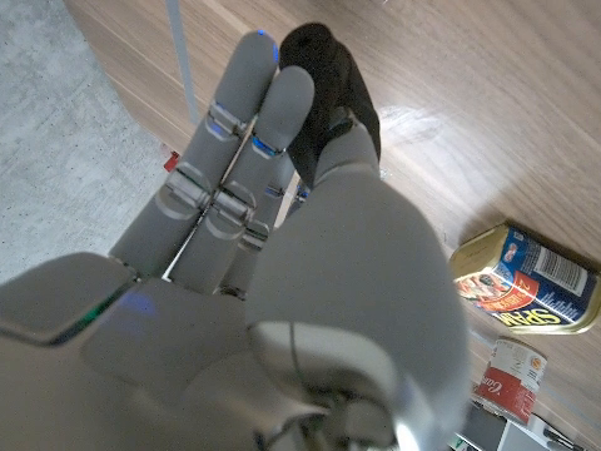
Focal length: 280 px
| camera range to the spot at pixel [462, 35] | 16.7 centimetres |
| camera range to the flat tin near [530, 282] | 24.4 centimetres |
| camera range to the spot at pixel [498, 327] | 46.6 centimetres |
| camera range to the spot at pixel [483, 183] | 24.5 centimetres |
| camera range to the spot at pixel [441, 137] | 23.0 centimetres |
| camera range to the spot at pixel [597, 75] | 15.2 centimetres |
